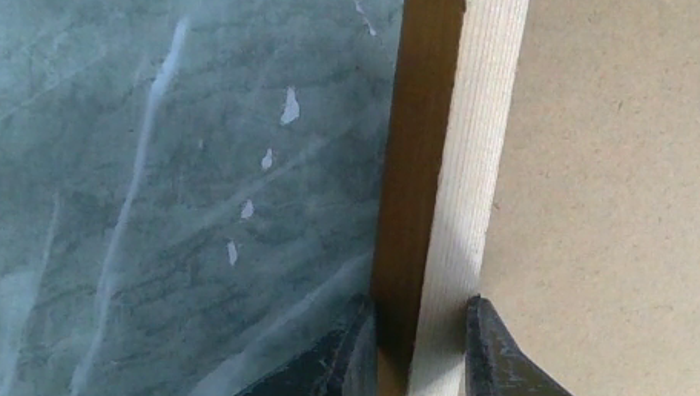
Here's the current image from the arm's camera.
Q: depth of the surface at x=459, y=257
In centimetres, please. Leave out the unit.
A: 13.4
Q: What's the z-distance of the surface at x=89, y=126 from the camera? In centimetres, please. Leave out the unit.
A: 11.5
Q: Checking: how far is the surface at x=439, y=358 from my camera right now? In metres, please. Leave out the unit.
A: 0.142
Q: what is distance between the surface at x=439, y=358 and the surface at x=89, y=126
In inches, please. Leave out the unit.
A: 3.2
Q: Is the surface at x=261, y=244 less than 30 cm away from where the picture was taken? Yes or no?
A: yes
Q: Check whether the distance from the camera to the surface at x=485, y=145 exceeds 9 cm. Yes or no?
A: yes
